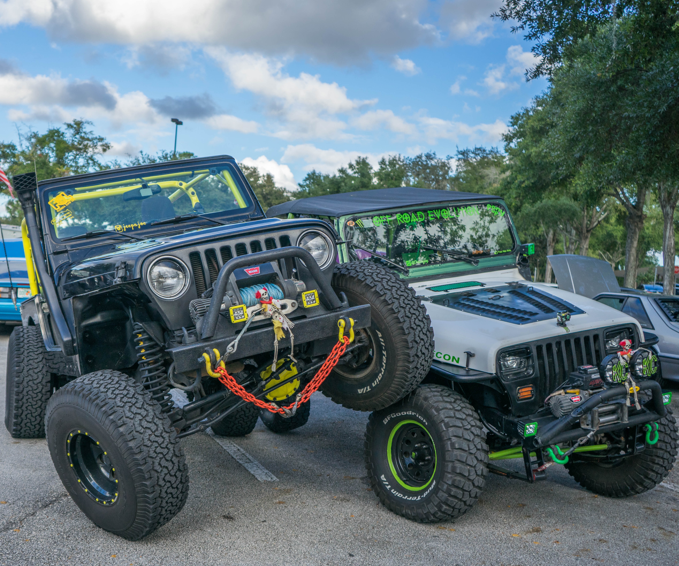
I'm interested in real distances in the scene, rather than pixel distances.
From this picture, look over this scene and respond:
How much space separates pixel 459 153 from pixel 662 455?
47.1 metres

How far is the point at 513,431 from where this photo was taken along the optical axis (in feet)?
12.5

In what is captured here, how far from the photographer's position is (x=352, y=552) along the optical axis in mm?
3645

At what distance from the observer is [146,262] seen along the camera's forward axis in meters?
3.47

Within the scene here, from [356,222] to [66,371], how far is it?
2678 mm

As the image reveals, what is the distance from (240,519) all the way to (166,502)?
0.79 meters

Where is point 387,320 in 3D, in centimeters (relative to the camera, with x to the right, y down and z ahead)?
(30, 24, 386)

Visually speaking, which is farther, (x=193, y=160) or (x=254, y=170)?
(x=254, y=170)

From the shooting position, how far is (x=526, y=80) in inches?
653

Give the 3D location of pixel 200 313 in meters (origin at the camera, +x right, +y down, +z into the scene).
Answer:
(-0.79, 0.18, 3.51)

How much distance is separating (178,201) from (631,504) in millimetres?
4144

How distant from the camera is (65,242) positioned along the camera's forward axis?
4660 millimetres

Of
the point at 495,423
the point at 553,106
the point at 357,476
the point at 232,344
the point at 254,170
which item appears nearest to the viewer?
the point at 232,344

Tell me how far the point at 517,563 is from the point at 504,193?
83.4ft

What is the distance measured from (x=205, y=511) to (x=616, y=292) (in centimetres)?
742

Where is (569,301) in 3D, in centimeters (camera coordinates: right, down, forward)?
(176, 15, 471)

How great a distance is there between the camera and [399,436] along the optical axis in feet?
13.9

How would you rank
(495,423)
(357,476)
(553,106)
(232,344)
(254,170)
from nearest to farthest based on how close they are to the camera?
(232,344), (495,423), (357,476), (553,106), (254,170)

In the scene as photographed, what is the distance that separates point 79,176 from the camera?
4926 mm

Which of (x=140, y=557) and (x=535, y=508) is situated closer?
(x=140, y=557)

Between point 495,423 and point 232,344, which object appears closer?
point 232,344

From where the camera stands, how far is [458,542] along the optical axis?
12.4ft

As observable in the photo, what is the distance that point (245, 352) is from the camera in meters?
3.48
